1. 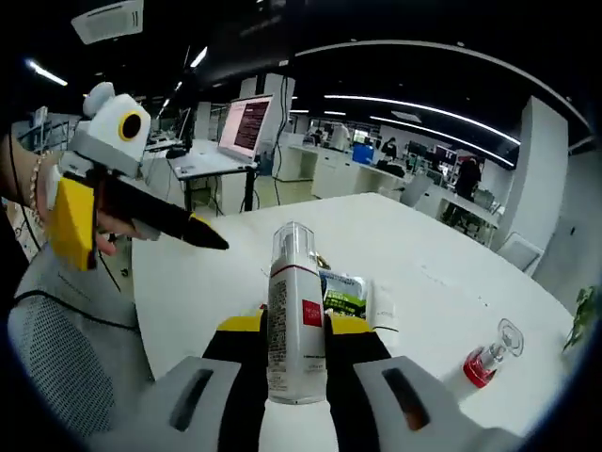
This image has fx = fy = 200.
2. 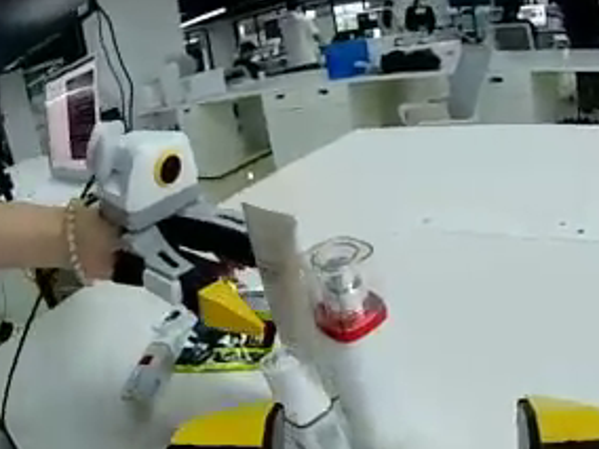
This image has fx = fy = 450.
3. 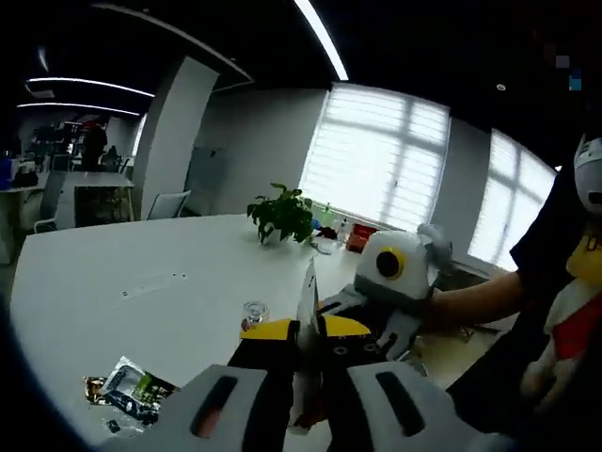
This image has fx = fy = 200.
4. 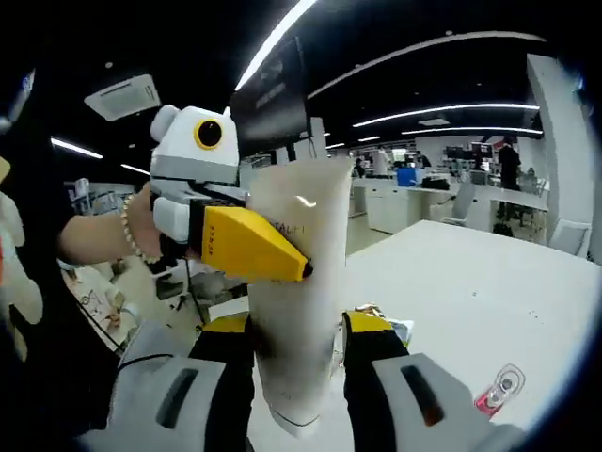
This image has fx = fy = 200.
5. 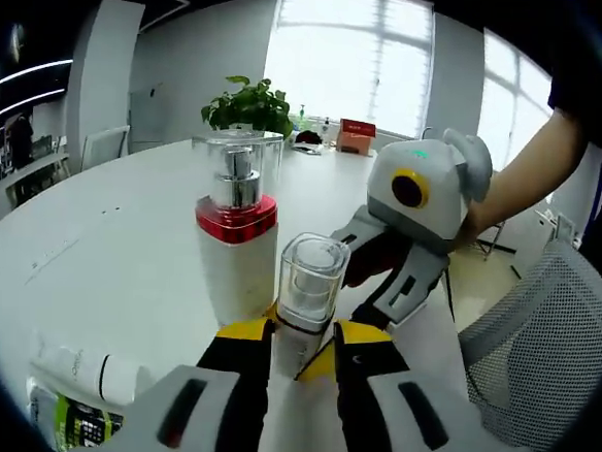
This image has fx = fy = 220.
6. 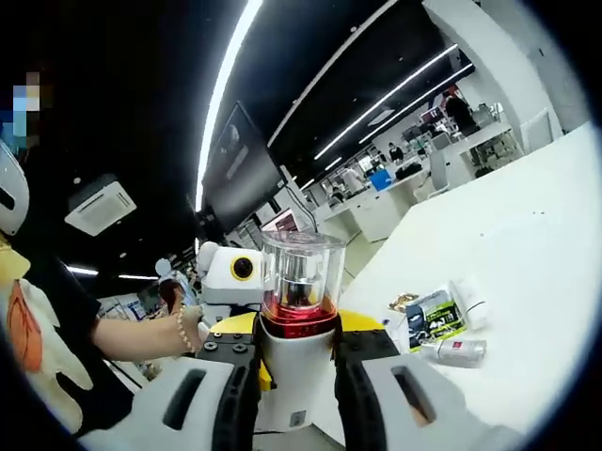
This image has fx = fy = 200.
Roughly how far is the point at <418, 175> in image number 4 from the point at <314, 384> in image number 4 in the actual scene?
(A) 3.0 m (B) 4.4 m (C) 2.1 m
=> A
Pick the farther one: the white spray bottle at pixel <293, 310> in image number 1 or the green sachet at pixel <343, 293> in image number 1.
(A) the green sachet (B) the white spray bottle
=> A
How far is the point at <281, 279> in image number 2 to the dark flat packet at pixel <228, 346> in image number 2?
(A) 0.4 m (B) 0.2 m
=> B
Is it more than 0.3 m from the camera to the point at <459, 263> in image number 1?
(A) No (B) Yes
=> B
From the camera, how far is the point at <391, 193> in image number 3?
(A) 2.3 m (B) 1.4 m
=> A
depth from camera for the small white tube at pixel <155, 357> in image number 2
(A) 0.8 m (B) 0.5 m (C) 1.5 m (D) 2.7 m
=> B
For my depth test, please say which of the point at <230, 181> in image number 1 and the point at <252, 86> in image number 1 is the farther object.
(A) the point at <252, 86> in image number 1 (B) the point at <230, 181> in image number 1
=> A
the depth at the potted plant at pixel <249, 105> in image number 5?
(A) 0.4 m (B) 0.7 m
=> B
